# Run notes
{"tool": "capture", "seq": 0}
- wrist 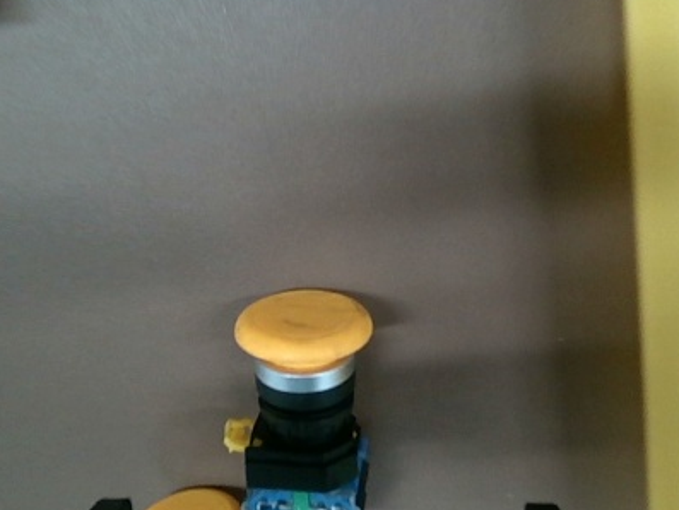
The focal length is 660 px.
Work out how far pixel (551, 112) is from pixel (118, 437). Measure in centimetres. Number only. 17.4
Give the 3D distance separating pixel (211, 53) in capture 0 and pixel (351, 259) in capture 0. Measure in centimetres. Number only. 7.0
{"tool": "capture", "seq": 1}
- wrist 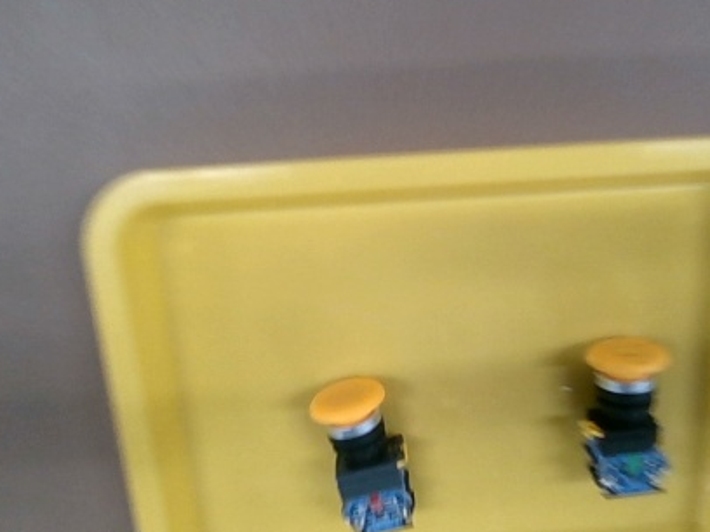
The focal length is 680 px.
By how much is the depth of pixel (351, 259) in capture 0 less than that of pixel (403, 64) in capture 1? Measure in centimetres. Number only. 11.5
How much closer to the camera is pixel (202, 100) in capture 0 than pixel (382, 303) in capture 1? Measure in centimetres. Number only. 14.9
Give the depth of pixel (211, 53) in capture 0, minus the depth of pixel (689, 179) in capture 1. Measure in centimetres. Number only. -12.9
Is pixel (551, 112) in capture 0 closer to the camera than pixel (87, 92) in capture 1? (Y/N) Y.
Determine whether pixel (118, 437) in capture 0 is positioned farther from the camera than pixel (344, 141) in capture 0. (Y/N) Y.
